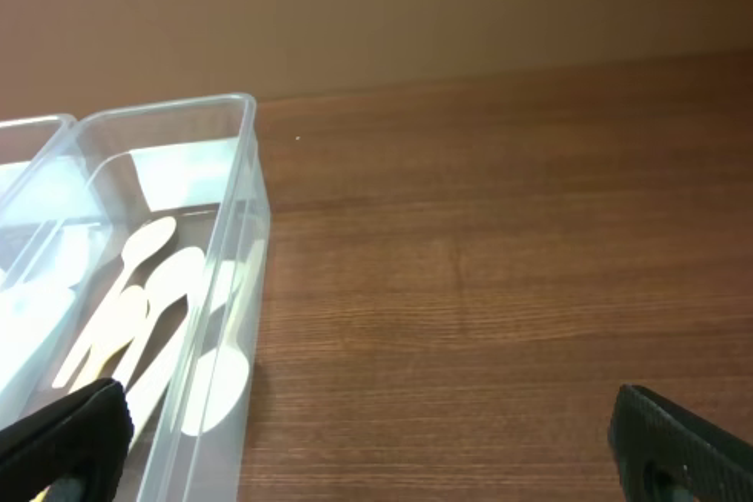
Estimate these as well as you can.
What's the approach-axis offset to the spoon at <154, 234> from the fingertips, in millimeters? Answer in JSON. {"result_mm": 278}
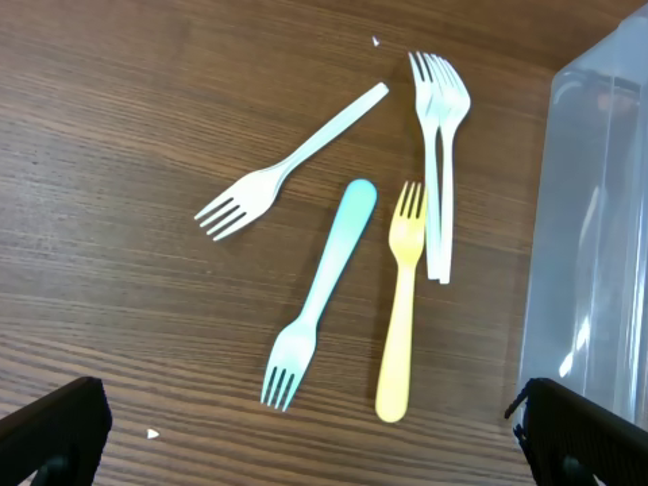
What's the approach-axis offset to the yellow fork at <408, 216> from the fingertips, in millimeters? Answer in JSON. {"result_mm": 214}
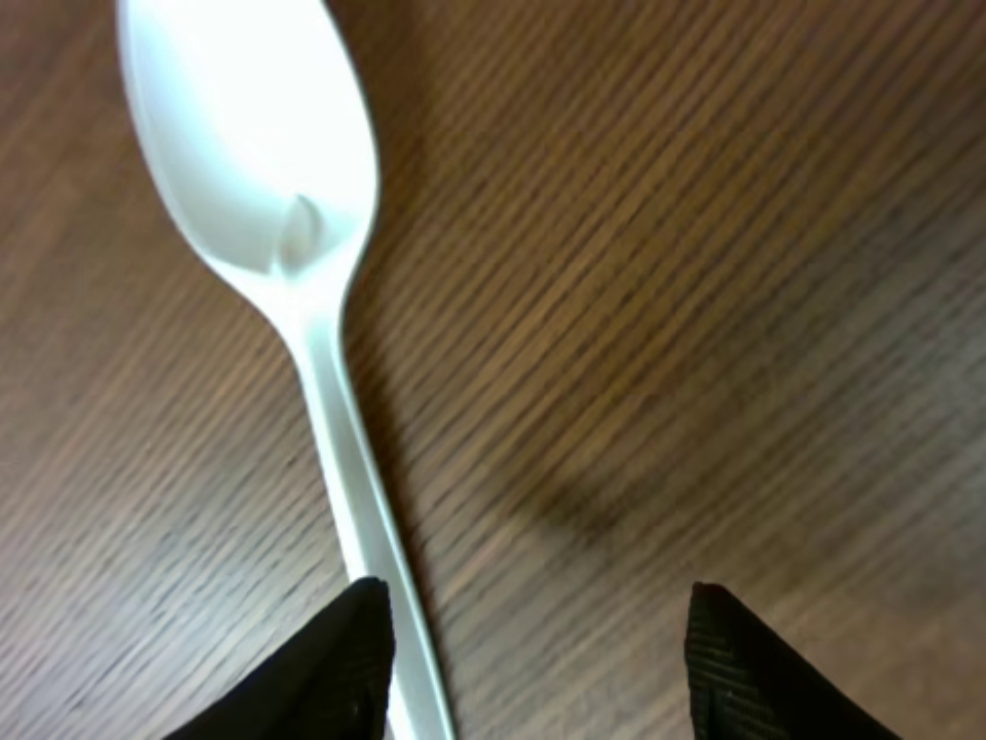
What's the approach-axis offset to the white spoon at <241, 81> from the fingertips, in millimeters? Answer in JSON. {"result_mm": 50}
